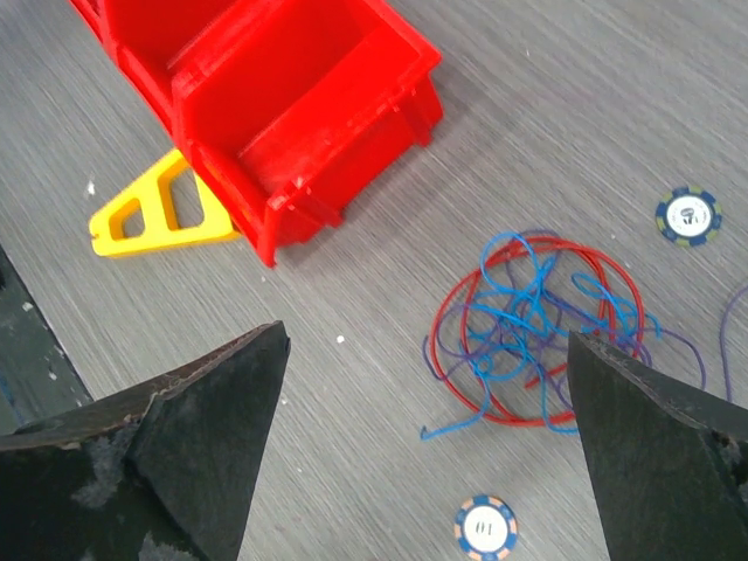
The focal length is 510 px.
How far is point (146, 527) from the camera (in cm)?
7.9
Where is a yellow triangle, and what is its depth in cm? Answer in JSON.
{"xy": [147, 198], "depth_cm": 41.1}
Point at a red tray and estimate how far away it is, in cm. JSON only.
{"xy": [284, 87], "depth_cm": 39.1}
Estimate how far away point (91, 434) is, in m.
0.070
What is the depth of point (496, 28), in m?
0.386
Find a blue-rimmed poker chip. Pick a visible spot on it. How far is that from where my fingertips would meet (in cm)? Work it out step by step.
Where the fingertips would meet: at (423, 339), depth ≈ 14.9 cm
Blue-rimmed poker chip: at (484, 519), depth ≈ 32.6 cm
Ahead = object depth - fingertip depth = 32.6 - 14.9 = 17.7 cm
Right of the fingertips ≈ 3.6 cm
Down from the fingertips ≈ 13.7 cm
Total distance = sqrt(ahead^2 + right^2 + down^2) = sqrt(17.7^2 + 3.6^2 + 13.7^2) = 22.7 cm
